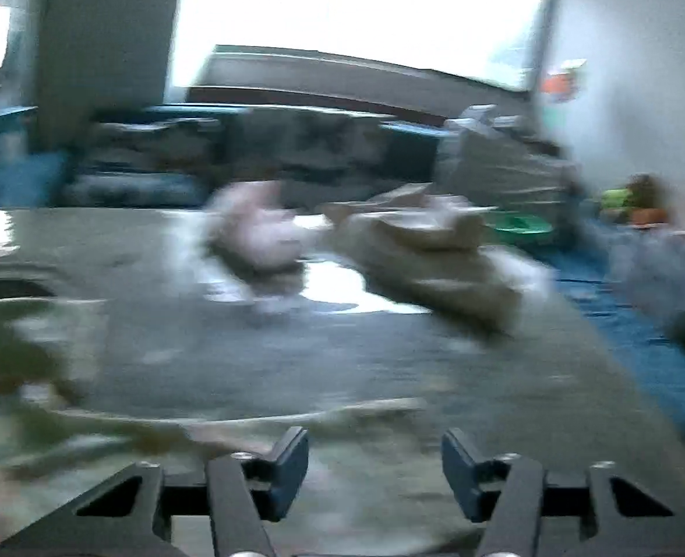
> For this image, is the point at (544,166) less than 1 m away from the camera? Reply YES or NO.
NO.
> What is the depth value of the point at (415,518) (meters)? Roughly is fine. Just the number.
0.19
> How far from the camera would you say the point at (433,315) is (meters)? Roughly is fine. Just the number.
0.39
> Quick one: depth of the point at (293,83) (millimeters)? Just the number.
2372
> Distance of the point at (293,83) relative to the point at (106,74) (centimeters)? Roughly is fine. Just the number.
108
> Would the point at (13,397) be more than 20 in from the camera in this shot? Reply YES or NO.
NO.
